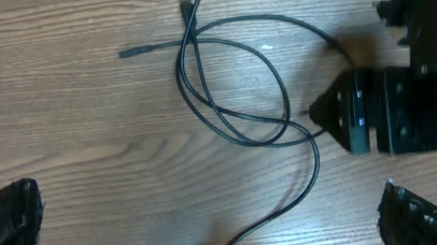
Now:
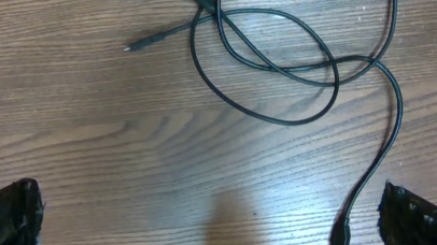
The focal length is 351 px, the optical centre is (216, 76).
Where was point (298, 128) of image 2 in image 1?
[288, 148]
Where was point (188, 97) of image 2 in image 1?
[186, 120]
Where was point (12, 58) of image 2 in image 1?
[29, 85]
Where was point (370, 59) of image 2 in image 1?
hidden
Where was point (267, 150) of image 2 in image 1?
[259, 170]
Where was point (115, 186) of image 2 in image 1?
[116, 206]
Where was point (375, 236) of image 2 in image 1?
out of view
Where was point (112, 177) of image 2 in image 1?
[114, 198]
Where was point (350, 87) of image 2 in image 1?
hidden
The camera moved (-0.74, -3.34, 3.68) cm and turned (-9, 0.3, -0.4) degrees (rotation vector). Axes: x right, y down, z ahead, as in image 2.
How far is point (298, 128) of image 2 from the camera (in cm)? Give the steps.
Match in image 1: (288, 148)
Lens distortion: small
With the camera's turn undone = (288, 148) rotated by (9, -0.3, 0.4) degrees = (284, 92)
Shift in y = 92 - 128 = -36 px
Pixels from centre = 92 - 76 = 16 px
Depth = (focal length · move down - pixels from centre · move ahead) / shift = (351 · (-3.34) - 16 · 3.68) / (-36) = (-1172.34 - 58.88) / (-36) = -1231.22 / (-36) = 34.2 cm
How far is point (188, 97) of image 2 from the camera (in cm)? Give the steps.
Match in image 1: (186, 120)
Lens distortion: small
With the camera's turn undone = (186, 120) rotated by (9, -0.3, 0.4) degrees = (184, 64)
Shift in y = 64 - 97 = -33 px
Pixels from centre = 64 - 76 = -12 px
Depth = (focal length · move down - pixels from centre · move ahead) / shift = (351 · (-3.34) - (-12) · 3.68) / (-33) = (-1172.34 - (-44.16)) / (-33) = -1128.18 / (-33) = 34.2 cm
